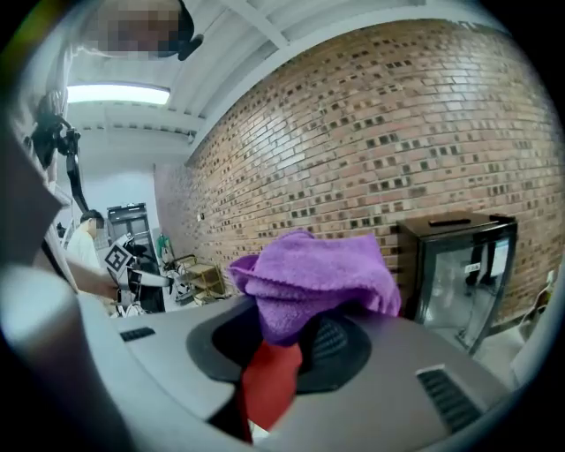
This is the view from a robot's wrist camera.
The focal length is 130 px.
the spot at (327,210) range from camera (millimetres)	812
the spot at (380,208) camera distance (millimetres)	631
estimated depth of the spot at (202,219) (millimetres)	1855
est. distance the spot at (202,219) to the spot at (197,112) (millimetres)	1648
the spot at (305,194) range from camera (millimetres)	877
